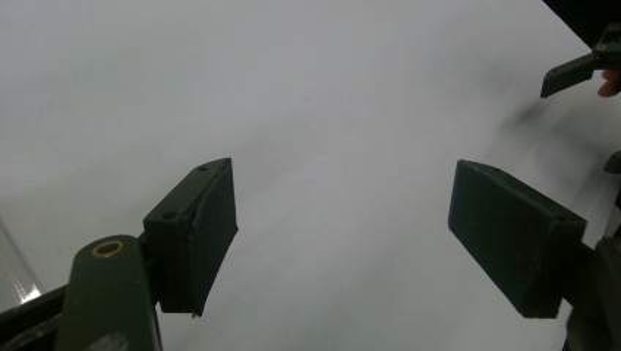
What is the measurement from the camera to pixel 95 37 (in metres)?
0.187

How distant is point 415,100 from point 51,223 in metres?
0.251

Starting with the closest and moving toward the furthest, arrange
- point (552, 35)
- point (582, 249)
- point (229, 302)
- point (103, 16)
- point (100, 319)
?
1. point (100, 319)
2. point (582, 249)
3. point (229, 302)
4. point (103, 16)
5. point (552, 35)

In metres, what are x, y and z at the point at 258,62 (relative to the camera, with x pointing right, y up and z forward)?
(-0.036, 0.079, 0.221)

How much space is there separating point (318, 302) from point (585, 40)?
0.470m

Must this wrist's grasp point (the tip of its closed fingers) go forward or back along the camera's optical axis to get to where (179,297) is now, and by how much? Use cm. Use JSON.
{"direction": "back", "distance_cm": 4.1}

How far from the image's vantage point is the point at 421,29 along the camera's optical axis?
29.9 centimetres

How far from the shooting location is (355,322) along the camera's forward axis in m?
0.178

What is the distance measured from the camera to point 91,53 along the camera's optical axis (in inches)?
7.20

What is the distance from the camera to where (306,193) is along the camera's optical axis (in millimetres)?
196

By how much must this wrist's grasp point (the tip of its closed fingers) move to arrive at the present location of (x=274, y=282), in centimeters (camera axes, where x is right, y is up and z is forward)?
(-2.9, -5.6, 6.0)

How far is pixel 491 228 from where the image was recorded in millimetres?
86

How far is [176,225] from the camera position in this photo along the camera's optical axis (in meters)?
0.065

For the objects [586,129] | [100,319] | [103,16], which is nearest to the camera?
[100,319]

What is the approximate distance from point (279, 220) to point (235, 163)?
0.140 ft

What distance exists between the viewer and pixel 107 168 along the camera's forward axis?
0.536 ft

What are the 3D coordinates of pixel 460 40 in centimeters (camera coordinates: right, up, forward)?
(14.9, 13.6, 31.5)

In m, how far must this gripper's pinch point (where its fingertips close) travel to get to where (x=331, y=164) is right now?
0.099

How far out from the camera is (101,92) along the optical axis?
0.177 meters

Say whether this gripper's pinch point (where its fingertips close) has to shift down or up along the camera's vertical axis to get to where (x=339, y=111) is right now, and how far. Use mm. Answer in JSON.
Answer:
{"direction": "up", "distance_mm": 48}

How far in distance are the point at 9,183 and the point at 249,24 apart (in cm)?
17.1

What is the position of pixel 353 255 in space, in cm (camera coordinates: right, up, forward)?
(2.6, -4.8, 19.2)

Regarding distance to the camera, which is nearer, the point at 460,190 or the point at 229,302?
the point at 460,190

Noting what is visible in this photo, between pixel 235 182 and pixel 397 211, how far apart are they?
0.357ft

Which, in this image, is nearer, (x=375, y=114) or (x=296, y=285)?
(x=296, y=285)

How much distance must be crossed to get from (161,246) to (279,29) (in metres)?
0.212
